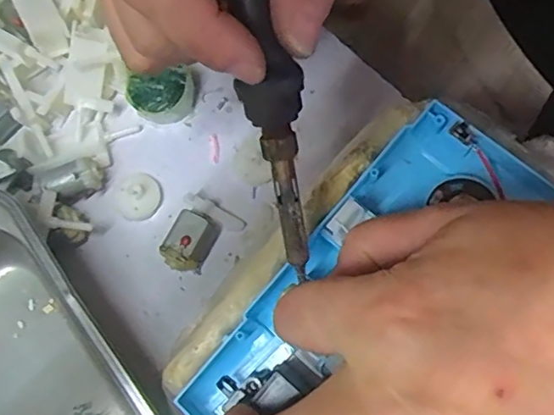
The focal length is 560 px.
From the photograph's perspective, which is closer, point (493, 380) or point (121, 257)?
point (493, 380)

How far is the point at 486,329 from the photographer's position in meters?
0.144

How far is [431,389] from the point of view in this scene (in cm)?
14.3

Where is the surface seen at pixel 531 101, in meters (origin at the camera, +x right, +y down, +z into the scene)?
(0.153, -0.064, 0.338)

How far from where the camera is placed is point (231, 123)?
0.941ft

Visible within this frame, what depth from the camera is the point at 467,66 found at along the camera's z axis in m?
0.354

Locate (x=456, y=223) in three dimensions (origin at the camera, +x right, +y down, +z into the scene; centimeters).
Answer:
(5.4, 0.5, 16.8)

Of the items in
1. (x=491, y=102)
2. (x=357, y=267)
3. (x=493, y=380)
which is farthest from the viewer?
(x=491, y=102)

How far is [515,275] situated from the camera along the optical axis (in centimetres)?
14.8

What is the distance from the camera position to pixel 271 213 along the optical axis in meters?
0.276

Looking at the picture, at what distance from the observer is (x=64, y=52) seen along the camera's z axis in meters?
0.284

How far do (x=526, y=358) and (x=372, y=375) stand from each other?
3.9cm

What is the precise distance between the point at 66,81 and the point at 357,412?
21.9 centimetres

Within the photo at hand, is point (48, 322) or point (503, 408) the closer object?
point (503, 408)

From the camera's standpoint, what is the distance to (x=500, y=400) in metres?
0.143

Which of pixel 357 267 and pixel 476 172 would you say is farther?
pixel 476 172

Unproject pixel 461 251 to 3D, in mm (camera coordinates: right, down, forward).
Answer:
(52, 12, 158)

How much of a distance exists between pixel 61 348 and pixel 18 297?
3.3cm

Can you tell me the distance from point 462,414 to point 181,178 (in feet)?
0.599

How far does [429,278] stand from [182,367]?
0.383ft

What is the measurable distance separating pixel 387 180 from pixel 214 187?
8.8 cm

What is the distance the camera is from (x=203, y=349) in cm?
22.6

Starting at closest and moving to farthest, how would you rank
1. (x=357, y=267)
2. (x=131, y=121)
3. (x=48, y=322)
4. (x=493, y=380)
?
(x=493, y=380)
(x=357, y=267)
(x=48, y=322)
(x=131, y=121)
